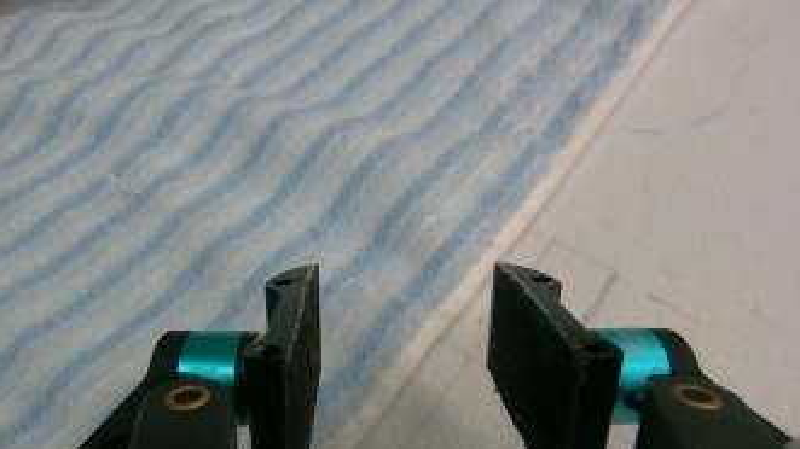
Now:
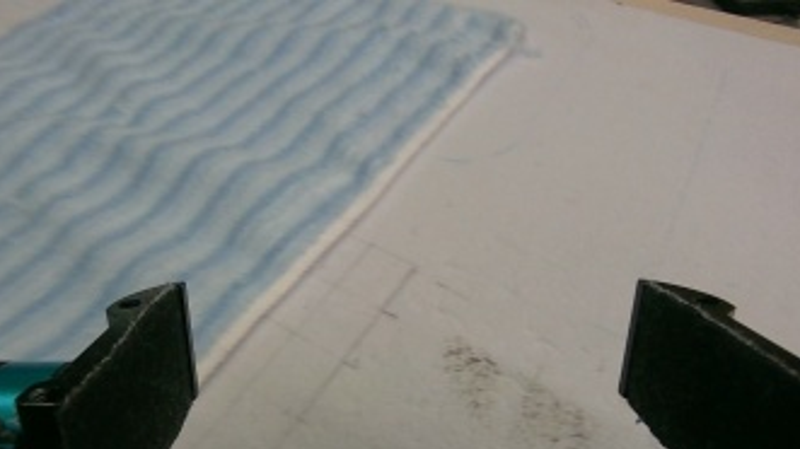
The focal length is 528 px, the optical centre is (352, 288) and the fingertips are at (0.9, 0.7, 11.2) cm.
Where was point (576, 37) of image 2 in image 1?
out of view
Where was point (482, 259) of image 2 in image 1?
[704, 264]
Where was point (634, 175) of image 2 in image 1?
out of view
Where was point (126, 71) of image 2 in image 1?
[228, 23]
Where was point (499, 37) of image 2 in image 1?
out of view
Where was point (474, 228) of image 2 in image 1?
[689, 222]
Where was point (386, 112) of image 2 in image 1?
[554, 73]
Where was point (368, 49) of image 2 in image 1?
out of view
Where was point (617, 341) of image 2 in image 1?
out of view
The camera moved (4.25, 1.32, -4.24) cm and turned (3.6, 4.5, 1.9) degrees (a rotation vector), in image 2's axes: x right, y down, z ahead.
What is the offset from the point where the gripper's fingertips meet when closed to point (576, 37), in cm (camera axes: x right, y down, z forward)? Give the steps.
Same point in image 1: out of view, so can't triangulate
Depth ≈ 29.9 cm
Right of the camera ≈ 12.8 cm
Down from the camera ≈ -14.4 cm
Offset = (right, down, depth) - fingertips = (12.8, -14.4, 29.9) - (0.9, 0.7, 11.2) = (11.9, -15.1, 18.7) cm
Would closing now pinch that exact spot? no
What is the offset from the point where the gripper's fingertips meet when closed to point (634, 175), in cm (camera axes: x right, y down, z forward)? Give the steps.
Same point in image 1: out of view, so can't triangulate
Depth ≈ 22.4 cm
Right of the camera ≈ 12.1 cm
Down from the camera ≈ -4.9 cm
Offset = (right, down, depth) - fingertips = (12.1, -4.9, 22.4) - (0.9, 0.7, 11.2) = (11.2, -5.6, 11.2) cm
Would closing now pinch that exact spot? no
